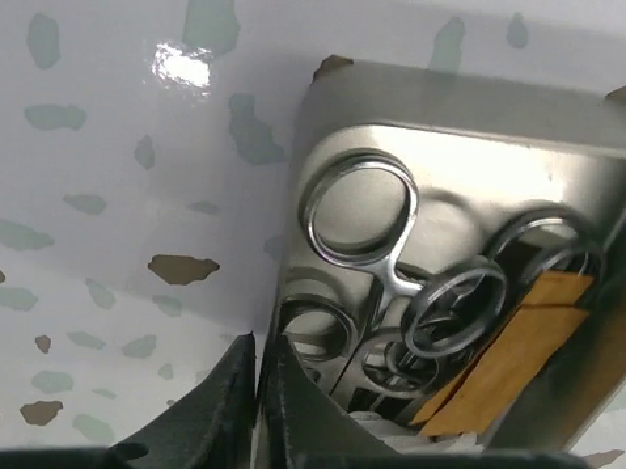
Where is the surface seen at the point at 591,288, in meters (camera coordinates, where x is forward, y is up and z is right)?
(0.134, -0.014, 0.072)

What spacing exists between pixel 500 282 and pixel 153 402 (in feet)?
0.40

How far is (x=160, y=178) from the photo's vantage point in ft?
0.41

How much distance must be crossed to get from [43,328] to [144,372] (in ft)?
0.11

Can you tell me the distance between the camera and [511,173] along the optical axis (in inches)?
4.86

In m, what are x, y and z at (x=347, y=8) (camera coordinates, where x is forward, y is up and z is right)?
(0.104, 0.045, 0.007)

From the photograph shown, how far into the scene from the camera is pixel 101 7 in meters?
0.10

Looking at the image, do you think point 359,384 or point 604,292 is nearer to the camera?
point 604,292

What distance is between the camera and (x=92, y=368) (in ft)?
0.54

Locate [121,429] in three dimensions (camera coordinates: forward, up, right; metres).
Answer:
(0.185, -0.073, -0.072)

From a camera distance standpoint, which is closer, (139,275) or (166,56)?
(166,56)

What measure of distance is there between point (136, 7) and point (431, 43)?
0.198 feet

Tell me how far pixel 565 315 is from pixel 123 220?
11.9 centimetres

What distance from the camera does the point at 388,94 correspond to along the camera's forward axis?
3.96 inches

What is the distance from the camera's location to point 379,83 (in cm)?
10.4

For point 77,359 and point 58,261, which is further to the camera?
point 77,359

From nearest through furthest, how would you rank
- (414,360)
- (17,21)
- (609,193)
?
(17,21), (609,193), (414,360)

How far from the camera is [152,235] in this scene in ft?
0.44

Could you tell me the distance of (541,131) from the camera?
97 mm

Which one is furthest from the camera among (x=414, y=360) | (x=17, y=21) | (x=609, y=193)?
(x=414, y=360)

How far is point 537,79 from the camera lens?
0.11 m

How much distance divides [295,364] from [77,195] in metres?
0.07

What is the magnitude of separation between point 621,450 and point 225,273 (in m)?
0.16
